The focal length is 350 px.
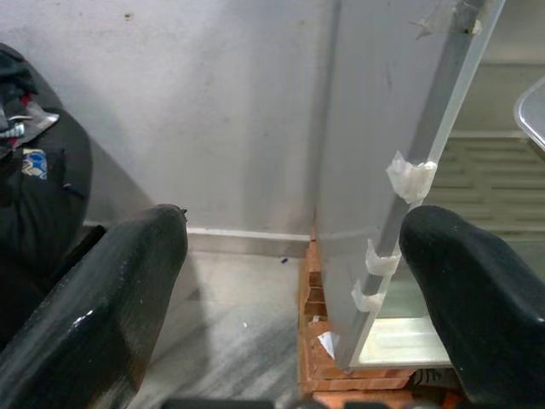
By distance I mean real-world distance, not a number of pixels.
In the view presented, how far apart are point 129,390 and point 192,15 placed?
0.722 meters

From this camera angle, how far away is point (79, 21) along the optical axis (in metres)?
0.675

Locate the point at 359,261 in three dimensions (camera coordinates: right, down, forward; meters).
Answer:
(0.110, 0.073, 0.456)

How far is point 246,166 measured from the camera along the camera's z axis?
2.878ft

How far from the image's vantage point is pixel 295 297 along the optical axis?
969 mm

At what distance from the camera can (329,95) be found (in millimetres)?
730

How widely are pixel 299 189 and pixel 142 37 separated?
0.494 m

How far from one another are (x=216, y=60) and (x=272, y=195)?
36.8 centimetres

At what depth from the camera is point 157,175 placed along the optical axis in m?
0.908

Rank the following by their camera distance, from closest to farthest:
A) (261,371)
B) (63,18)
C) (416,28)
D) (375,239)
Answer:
(416,28) < (375,239) < (63,18) < (261,371)

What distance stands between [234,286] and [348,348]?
1.578ft

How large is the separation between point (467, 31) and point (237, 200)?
75.6 cm

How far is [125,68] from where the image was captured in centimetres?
73.1

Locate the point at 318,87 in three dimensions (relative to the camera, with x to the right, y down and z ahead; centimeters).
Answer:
(9.2, -24.9, 73.5)

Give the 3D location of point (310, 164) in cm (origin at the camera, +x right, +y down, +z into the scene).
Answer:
(8.6, -9.9, 86.5)

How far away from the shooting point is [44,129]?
68.6 cm

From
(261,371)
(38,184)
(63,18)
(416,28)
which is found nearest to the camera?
(416,28)

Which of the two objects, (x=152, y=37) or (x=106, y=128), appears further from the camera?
(x=106, y=128)

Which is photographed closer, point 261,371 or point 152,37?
point 152,37

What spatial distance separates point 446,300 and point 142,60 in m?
0.780

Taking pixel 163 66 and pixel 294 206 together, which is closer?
pixel 163 66

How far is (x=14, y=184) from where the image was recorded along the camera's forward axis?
500 mm

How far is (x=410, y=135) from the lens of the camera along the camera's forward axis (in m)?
0.299
